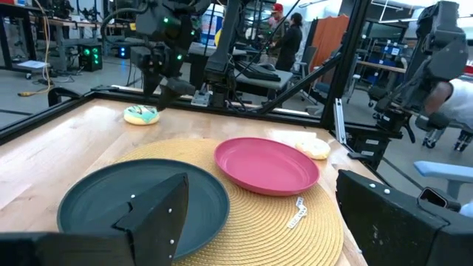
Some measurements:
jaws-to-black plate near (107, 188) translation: left 19.0cm; down 12.3cm; forward 18.4cm
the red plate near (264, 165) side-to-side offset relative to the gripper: right 4.1cm
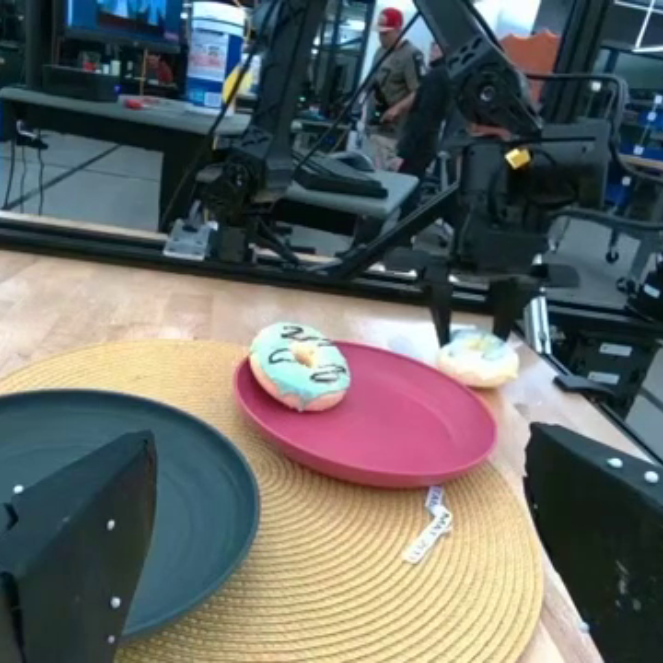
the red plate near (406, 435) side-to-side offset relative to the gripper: right 8.3cm
